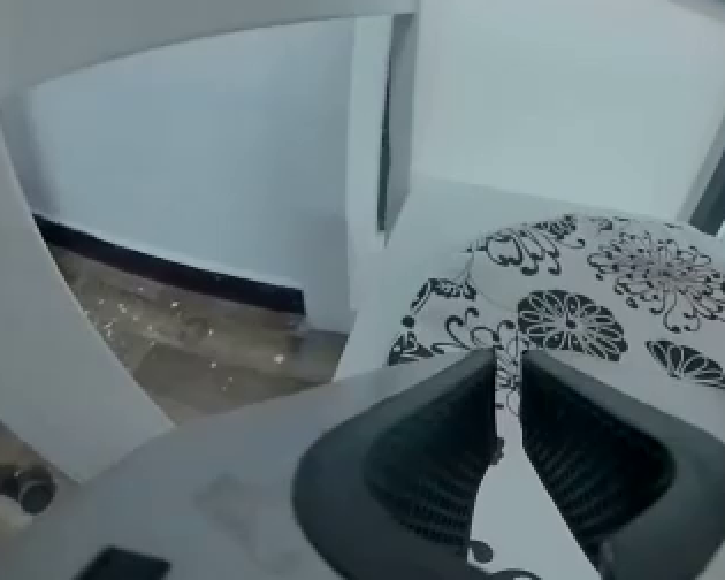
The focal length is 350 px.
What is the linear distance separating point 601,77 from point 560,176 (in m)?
0.273

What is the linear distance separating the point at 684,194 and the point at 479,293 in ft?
3.036

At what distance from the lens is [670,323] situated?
19.6 centimetres

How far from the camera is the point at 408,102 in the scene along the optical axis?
0.975 feet

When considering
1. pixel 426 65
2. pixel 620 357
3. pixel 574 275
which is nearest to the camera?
pixel 620 357

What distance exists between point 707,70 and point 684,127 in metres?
0.162

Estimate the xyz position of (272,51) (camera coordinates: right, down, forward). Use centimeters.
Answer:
(-14.2, -29.7, 41.2)

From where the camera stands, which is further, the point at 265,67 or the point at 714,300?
the point at 265,67

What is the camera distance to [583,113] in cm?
60.2

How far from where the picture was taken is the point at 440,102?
69.1cm

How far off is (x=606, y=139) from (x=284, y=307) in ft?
2.721

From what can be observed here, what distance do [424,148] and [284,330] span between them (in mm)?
511

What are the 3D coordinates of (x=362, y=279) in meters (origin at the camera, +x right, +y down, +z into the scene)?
(0.000, -0.020, 0.736)

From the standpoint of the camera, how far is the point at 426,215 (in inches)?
13.11

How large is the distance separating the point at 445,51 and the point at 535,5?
0.719 ft

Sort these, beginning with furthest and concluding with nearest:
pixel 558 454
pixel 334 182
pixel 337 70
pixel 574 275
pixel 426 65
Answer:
pixel 426 65
pixel 334 182
pixel 337 70
pixel 574 275
pixel 558 454

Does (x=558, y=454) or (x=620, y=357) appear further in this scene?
(x=620, y=357)

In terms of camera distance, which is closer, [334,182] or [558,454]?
[558,454]

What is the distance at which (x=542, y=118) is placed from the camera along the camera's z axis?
642mm

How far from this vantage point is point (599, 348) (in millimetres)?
198

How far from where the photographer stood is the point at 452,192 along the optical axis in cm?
36.9

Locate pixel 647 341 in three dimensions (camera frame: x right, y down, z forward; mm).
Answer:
(188, 50, 193)

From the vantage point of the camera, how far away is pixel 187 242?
72.6cm
